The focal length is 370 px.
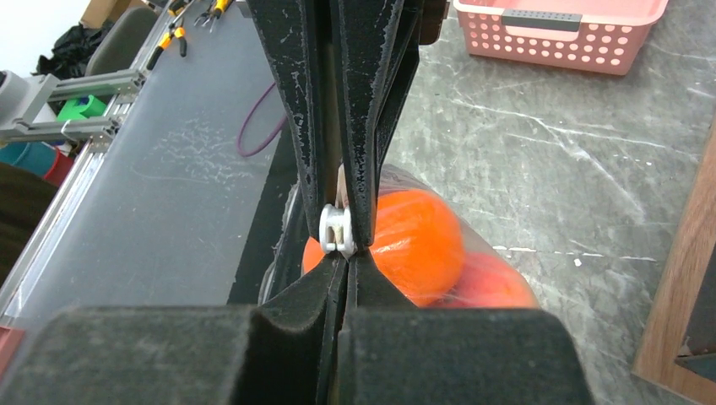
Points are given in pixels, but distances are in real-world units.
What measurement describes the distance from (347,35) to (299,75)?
16 mm

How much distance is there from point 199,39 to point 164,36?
10.0 centimetres

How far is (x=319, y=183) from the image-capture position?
0.357 ft

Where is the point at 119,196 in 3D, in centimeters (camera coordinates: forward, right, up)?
(61.1, -41.2, 0.8)

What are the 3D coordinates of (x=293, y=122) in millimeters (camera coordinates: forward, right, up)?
(102, -20, 22)

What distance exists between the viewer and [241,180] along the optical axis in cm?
53.1

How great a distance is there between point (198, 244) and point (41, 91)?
0.645 meters

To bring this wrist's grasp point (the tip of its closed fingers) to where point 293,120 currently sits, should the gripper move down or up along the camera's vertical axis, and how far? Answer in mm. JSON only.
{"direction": "up", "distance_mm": 41}

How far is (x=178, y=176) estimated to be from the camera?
0.582 metres

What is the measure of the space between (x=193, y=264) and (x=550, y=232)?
439mm

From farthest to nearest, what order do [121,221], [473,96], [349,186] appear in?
[121,221]
[473,96]
[349,186]

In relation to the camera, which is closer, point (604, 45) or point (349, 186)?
point (349, 186)

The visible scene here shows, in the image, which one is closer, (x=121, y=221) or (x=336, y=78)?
(x=336, y=78)

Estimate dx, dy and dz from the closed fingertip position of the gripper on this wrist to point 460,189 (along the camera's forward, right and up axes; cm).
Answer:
(26.9, 11.5, 3.2)

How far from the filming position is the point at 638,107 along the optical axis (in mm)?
393

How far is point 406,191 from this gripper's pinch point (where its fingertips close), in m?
0.057

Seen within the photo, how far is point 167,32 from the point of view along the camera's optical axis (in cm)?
78.4

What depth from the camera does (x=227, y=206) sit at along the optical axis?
1.698 ft

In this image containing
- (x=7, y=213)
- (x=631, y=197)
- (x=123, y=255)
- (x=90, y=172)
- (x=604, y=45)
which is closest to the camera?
(x=631, y=197)

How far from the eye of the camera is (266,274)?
444 millimetres

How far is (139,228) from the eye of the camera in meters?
0.560

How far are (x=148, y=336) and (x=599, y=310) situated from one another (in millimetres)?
380

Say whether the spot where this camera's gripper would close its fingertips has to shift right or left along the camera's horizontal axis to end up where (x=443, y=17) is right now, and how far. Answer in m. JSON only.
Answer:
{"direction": "right", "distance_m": 0.035}

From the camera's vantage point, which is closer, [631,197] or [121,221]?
[631,197]

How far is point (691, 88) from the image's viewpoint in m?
0.383

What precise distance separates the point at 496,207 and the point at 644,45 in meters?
0.266

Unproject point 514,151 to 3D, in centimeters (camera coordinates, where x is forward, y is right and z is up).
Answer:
(41.7, 17.1, 5.6)
